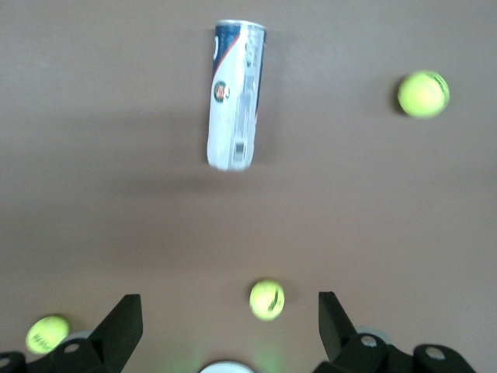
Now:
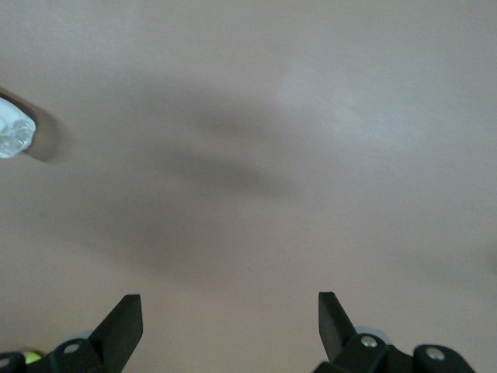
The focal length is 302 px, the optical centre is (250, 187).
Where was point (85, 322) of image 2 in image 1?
[85, 274]
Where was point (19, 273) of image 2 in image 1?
[15, 255]
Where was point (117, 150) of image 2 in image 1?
[55, 118]
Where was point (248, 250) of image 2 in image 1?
[188, 164]
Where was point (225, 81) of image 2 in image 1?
[117, 31]
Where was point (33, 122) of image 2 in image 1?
out of view
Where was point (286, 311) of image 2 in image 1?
[235, 204]
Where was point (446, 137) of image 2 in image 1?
[298, 19]
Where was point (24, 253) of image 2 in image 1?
[13, 235]
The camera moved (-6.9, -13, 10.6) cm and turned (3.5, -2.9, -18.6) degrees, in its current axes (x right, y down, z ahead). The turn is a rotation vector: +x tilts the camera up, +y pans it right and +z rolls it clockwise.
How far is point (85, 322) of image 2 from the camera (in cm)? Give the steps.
In image 1: (85, 274)
Lens distortion: small
With the camera's turn undone = (85, 274) rotated by (-3.5, 2.9, 18.6) degrees = (80, 237)
Shift in y = 237 − 322 = -85 px
Pixels from centre = 237 − 187 = 50 px
Depth = (focal length × move down − pixels from centre × move ahead) ÷ shift = (302 × (-13) − 50 × 10.6) ÷ (-85) = (-3926 − 530) ÷ (-85) = -4456 ÷ (-85) = 52.4 cm
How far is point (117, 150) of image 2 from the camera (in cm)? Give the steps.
In image 1: (55, 118)
Lens distortion: small
With the camera's turn undone = (55, 118) rotated by (-3.5, 2.9, 18.6) degrees = (106, 85)
Shift in y = 85 − 150 = -65 px
Pixels from centre = 85 − 187 = -102 px
Depth = (focal length × move down − pixels from centre × move ahead) ÷ shift = (302 × (-13) − (-102) × 10.6) ÷ (-65) = (-3926 − (-1081.2)) ÷ (-65) = -2844.8 ÷ (-65) = 43.8 cm
